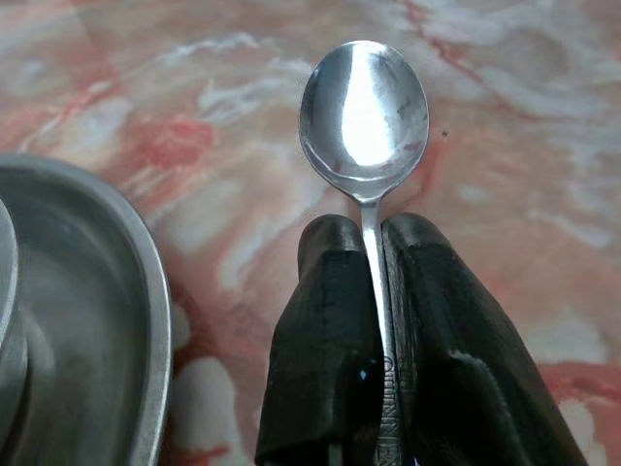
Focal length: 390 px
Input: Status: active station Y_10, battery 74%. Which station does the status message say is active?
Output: Y_10
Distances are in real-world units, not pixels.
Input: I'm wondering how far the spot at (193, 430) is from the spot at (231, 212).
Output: 0.086 metres
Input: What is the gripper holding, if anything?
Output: A metal spoon
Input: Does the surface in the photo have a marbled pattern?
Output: Yes, it has a marbled pattern in reddish, pink and white tones.
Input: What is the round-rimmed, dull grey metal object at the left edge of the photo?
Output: It looks like a metal dish or bowl.
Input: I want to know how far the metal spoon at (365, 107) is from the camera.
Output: 0.126 metres
